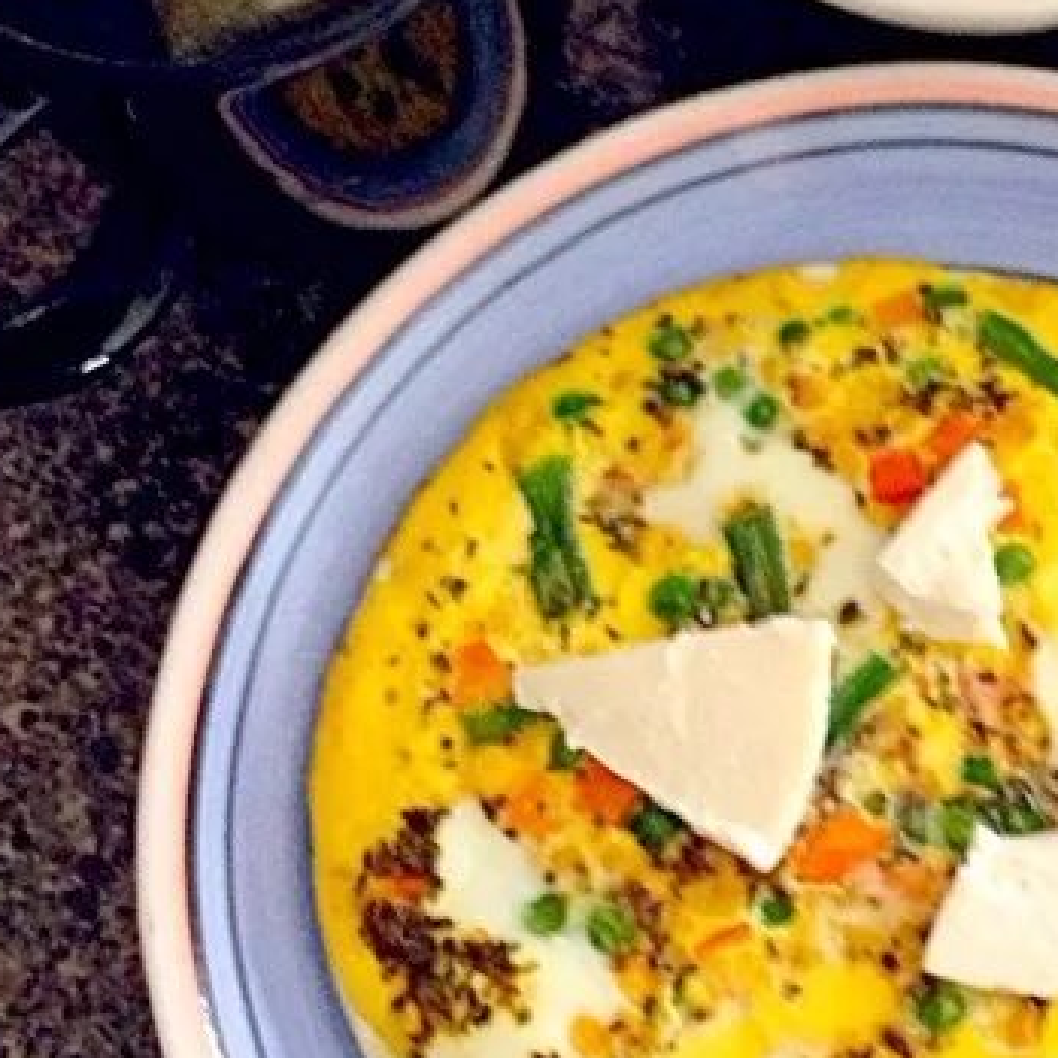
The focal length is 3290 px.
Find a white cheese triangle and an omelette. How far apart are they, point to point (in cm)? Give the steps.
White cheese triangle: pixel (704, 723), depth ≈ 52.6 cm
Omelette: pixel (856, 807), depth ≈ 53.3 cm
Difference across the image ≈ 2.8 cm
Depth difference = 53.3 - 52.6 = 0.7 cm
Total distance = √(difference across the image² + depth difference²) = √(2.8² + 0.7²) = 2.9 cm
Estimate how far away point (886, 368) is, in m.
0.555
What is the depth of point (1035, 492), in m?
0.547
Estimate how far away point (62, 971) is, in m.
0.553
